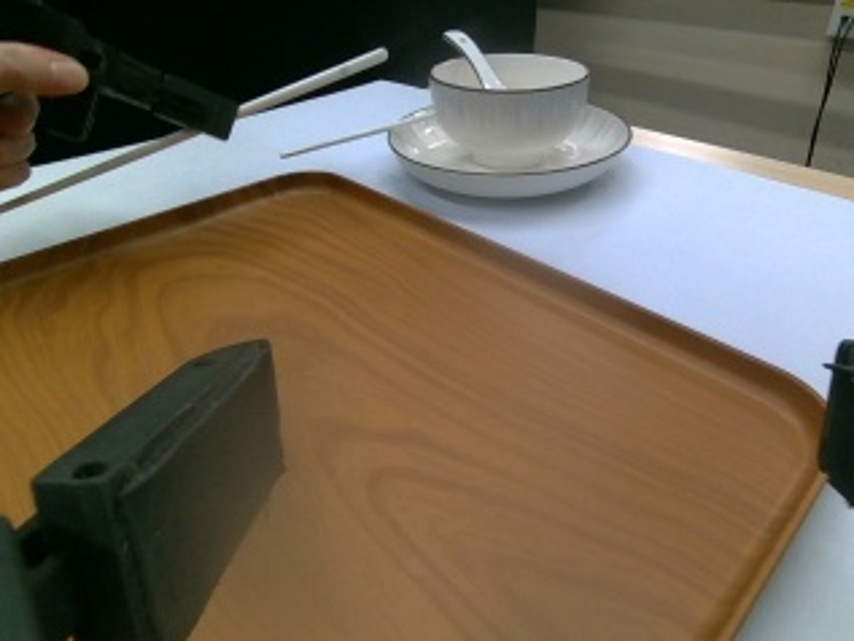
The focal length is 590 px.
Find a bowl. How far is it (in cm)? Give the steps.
Pixel: (507, 122)
Edges: (435, 111), (580, 111)
Size in pixels = 580 - 435 = 145 px
Real size ≈ 9.9 cm
Distance = focal length × real size / size in pixels = 590 × 9.9 / 145 = 40.3 cm
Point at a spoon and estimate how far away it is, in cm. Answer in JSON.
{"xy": [462, 41], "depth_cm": 45.0}
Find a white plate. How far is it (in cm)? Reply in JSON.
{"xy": [521, 181], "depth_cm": 37.7}
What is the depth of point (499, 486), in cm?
21.0
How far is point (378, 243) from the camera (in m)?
0.350
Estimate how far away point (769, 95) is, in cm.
143.6
